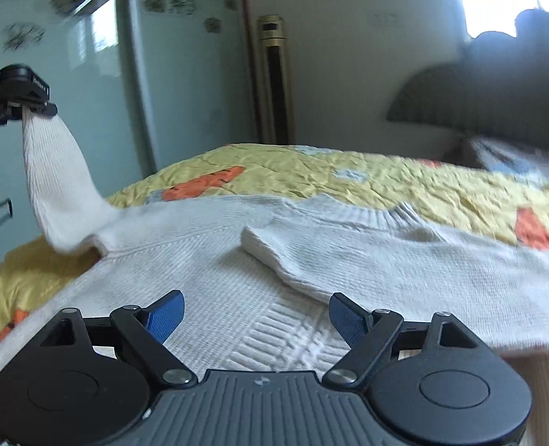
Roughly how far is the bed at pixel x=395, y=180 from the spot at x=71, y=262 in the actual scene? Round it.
Around 57 cm.
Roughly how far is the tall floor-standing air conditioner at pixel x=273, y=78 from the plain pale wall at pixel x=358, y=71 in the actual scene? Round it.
Around 45 cm.
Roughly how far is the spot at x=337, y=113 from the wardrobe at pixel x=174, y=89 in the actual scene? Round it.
Around 84 cm.
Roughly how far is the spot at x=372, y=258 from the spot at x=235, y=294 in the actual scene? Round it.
Around 15 cm.
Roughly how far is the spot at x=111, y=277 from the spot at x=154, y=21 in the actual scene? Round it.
Around 105 cm.
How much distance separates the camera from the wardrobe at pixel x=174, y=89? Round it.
Around 101 cm.
